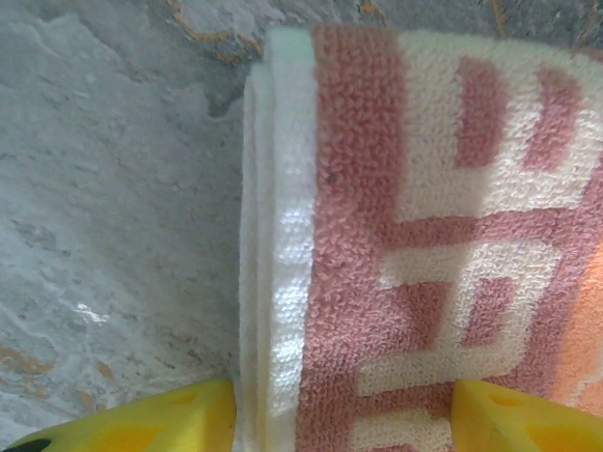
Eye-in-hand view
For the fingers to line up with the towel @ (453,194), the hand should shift 1.8 cm to the right.
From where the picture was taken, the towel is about 6.8 cm away.
